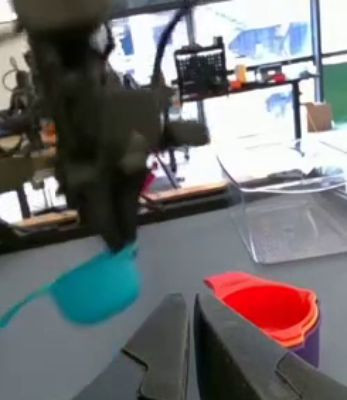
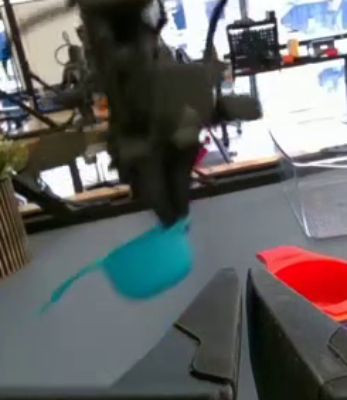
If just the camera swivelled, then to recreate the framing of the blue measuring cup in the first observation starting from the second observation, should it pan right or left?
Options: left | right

right

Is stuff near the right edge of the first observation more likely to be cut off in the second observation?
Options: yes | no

yes

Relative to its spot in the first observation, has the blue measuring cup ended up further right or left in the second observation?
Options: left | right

right

